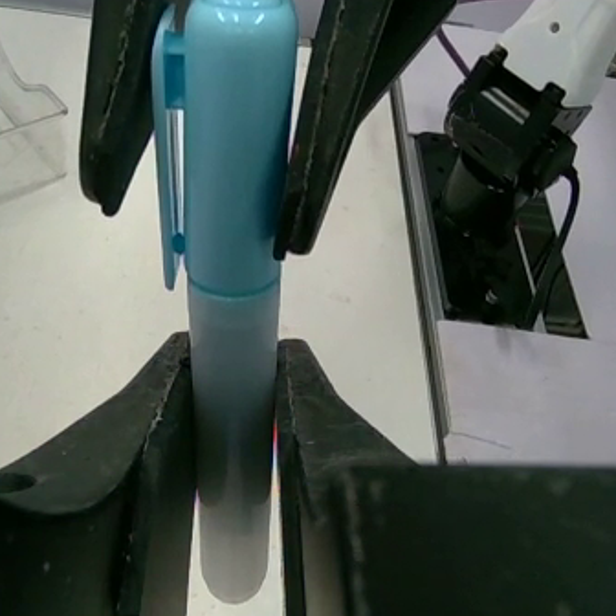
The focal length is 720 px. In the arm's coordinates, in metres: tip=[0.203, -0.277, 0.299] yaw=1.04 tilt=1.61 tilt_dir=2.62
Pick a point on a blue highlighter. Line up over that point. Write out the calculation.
Blue highlighter: pixel (220, 72)
Going straight down, the gripper lands at: (240, 353)
Offset right in the picture ≈ -0.009 m
Offset up in the picture ≈ -0.006 m, ignoring height (the point only appears above the landing spot because of the viewpoint)
Picture right, in the arm's axes = (cos(yaw), sin(yaw)) = (cos(1.04), sin(1.04)) = (0.506, 0.862)
Picture up, in the arm's axes = (-sin(yaw), cos(yaw)) = (-0.862, 0.506)
Move = offset right * picture right + offset up * picture up = -0.009 * (0.506, 0.862) + (-0.006) * (-0.862, 0.506) = (0.001, -0.011) m
Goal = tip + move = (0.203, -0.277) + (0.001, -0.011) = (0.204, -0.288) m
Length of the move = sqrt(0.001^2 + (-0.011)^2) = 0.011 m
Lined up already (within 0.02 m)? 0.011 < 0.02, so yes
